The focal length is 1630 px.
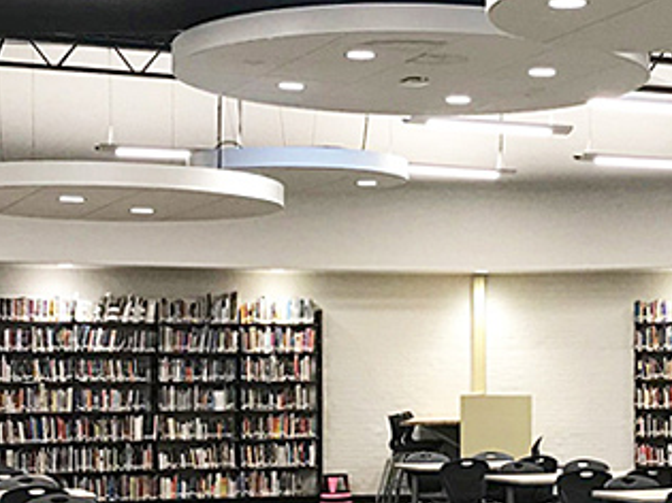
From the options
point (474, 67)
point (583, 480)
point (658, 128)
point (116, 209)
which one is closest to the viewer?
point (474, 67)

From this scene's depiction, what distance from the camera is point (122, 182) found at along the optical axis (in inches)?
540

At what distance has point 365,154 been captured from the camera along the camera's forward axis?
1641 cm

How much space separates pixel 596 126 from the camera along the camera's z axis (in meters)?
20.1

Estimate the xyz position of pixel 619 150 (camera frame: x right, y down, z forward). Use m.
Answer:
(3.53, -1.26, 20.08)

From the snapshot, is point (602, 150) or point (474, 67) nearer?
point (474, 67)

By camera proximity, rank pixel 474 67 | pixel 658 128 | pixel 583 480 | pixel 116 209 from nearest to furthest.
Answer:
1. pixel 474 67
2. pixel 583 480
3. pixel 116 209
4. pixel 658 128

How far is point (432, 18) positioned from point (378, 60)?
3.39ft

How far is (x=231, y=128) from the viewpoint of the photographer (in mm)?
20053

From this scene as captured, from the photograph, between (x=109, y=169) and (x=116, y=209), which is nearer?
(x=109, y=169)

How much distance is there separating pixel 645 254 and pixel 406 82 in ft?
31.7

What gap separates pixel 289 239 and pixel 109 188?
648 cm

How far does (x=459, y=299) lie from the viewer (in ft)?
72.5

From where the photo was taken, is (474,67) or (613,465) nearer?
(474,67)

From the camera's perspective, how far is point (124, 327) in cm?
2051

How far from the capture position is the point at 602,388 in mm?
21589

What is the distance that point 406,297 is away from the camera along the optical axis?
21.9 m

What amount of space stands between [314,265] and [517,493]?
6483mm

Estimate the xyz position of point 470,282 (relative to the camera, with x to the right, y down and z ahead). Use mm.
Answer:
(1826, 422, 22078)

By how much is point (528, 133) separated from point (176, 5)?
6211mm

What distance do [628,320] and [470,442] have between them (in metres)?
3.72

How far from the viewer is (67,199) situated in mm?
15328

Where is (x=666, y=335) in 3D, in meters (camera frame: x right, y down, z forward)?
(4.34, 1.11, 21.14)
